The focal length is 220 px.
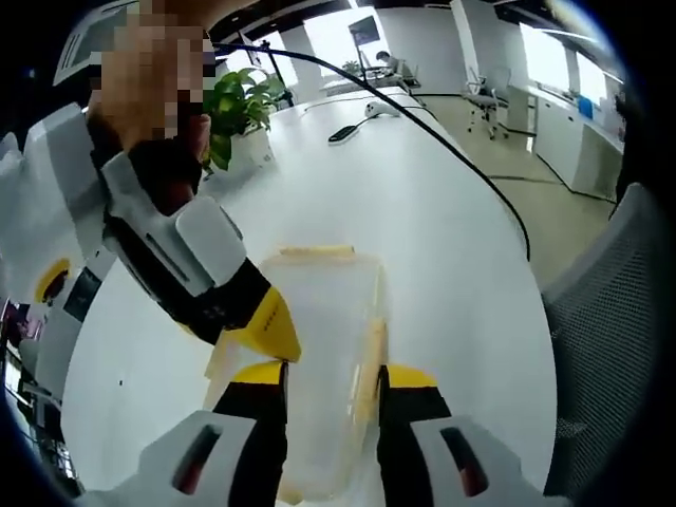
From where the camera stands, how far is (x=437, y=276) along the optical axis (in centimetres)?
21.8

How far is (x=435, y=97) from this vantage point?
3750mm

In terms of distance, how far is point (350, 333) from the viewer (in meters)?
0.20

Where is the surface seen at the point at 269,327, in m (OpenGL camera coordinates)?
(-0.032, -0.033, -0.104)

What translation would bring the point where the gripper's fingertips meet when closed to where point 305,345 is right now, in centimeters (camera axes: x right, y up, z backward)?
(-2.5, -3.1, -8.3)

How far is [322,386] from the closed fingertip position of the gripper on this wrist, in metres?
0.08

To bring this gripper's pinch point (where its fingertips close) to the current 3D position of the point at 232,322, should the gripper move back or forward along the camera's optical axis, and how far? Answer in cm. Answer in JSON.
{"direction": "back", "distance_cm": 3.4}

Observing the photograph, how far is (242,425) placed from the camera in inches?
1.99

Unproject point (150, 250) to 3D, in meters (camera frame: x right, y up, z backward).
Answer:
(-0.111, 0.007, -0.102)

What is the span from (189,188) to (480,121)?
13.008 feet

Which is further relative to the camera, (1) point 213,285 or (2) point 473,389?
(2) point 473,389

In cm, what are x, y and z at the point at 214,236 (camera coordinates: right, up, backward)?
(-4.5, 1.0, -7.6)

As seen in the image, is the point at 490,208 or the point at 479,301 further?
the point at 490,208

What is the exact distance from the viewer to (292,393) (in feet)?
0.58

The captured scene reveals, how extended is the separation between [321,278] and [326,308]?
41mm

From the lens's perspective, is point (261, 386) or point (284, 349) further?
point (284, 349)

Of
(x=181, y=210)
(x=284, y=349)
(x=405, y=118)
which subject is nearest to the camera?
(x=181, y=210)

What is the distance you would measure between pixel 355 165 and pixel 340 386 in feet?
1.28

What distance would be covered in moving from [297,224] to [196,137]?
0.25 m

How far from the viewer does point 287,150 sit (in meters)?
0.60

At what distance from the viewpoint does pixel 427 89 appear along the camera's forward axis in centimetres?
357.2

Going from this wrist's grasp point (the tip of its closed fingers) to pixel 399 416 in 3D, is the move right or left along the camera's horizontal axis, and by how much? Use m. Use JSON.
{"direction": "right", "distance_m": 0.025}

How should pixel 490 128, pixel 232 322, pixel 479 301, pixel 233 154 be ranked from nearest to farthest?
pixel 232 322 → pixel 479 301 → pixel 233 154 → pixel 490 128

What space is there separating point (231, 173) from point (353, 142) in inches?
12.87

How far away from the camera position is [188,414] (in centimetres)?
17.4

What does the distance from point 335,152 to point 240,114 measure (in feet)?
0.82

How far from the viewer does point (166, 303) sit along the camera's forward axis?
11.4 centimetres
